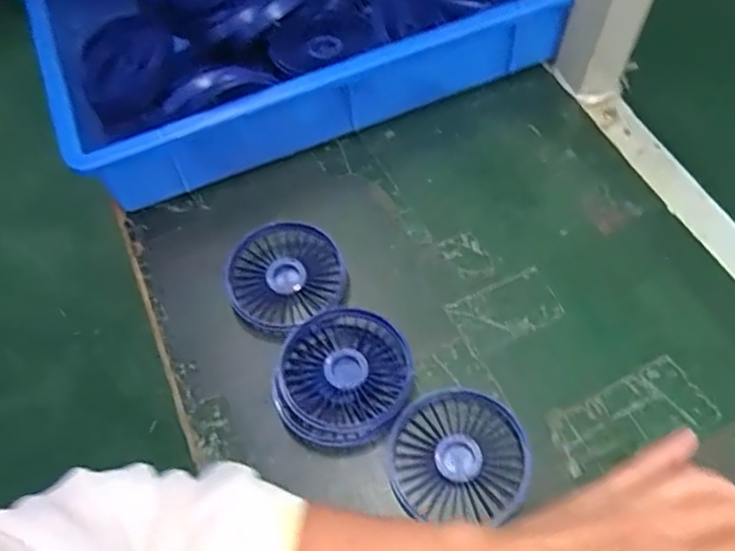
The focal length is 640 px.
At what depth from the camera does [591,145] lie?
536 millimetres

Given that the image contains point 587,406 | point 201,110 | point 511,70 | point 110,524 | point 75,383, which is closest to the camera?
point 110,524

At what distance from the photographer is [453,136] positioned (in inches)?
21.47

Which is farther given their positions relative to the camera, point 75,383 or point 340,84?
point 75,383

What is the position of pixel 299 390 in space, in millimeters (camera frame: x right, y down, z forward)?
(-45, 76, 429)

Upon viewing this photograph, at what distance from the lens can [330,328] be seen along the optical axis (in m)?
0.450

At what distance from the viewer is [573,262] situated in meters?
0.479

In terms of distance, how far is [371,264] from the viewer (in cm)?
48.6

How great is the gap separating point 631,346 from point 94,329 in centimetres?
109.9

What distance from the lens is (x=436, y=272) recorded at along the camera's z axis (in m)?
0.485

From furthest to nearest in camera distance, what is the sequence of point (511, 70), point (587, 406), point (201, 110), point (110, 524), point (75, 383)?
1. point (75, 383)
2. point (511, 70)
3. point (201, 110)
4. point (587, 406)
5. point (110, 524)

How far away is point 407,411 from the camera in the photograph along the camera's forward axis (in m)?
0.420

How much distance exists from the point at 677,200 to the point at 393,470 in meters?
0.302

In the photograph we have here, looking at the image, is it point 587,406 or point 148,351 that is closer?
point 587,406

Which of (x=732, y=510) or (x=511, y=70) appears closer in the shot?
(x=732, y=510)

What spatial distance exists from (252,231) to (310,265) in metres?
0.053

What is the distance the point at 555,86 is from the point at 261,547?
0.452m

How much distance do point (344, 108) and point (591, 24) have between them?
207 millimetres

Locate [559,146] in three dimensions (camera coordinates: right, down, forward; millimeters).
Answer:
(160, -108, 536)

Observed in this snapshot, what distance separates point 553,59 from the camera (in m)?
0.571

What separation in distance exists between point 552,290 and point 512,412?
0.333 feet

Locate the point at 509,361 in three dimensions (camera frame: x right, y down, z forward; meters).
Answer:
(0.099, 0.060, 0.449)

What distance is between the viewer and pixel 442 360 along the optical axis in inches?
17.73
